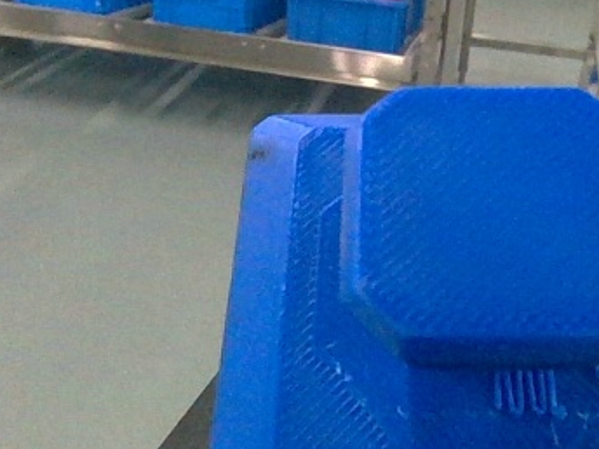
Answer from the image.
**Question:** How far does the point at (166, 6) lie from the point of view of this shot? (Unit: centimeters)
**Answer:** 214.7

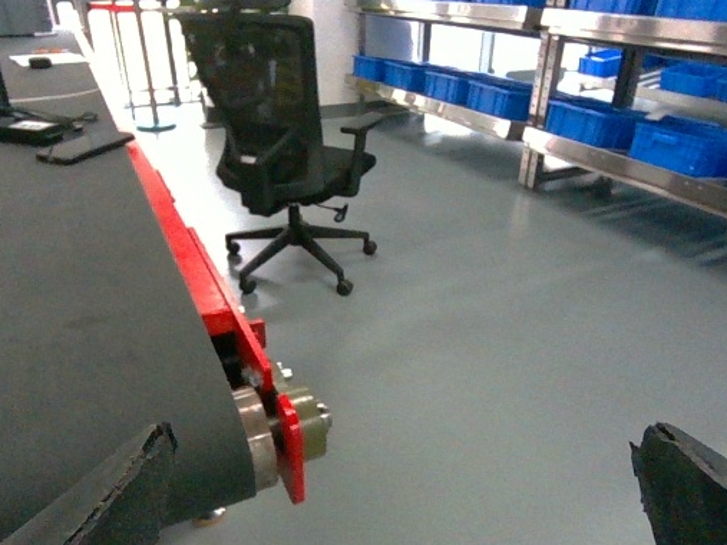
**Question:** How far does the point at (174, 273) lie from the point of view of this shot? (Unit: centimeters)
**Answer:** 63.4

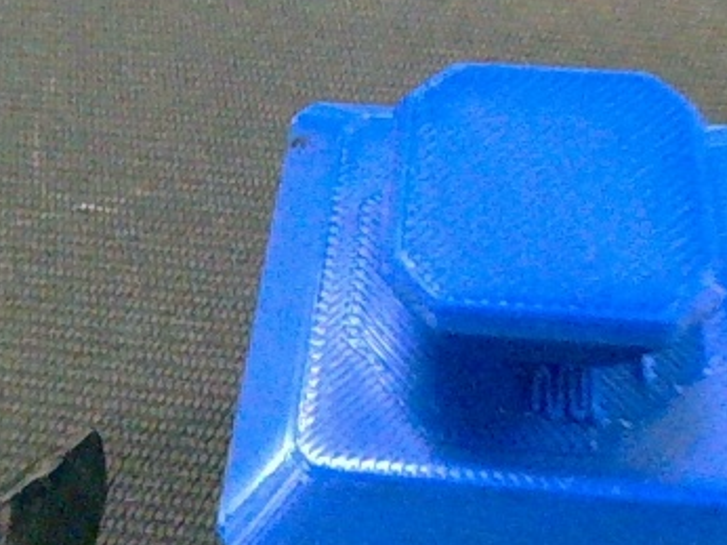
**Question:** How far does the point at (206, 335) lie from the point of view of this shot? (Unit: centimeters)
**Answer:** 14.4

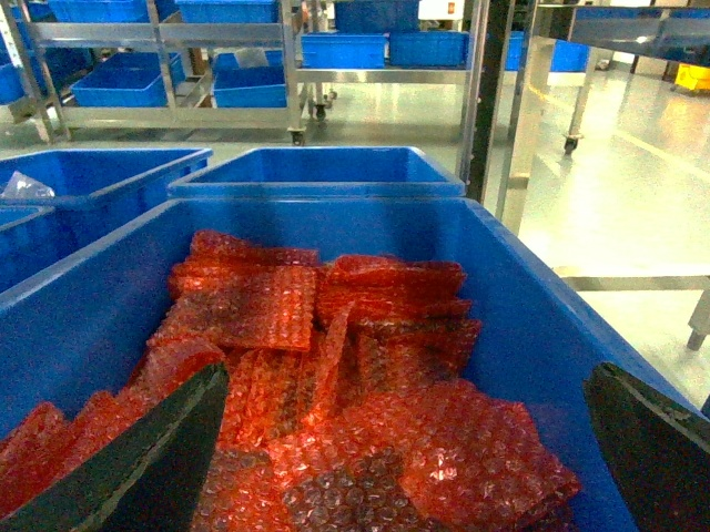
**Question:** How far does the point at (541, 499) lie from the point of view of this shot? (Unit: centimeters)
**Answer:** 20.9

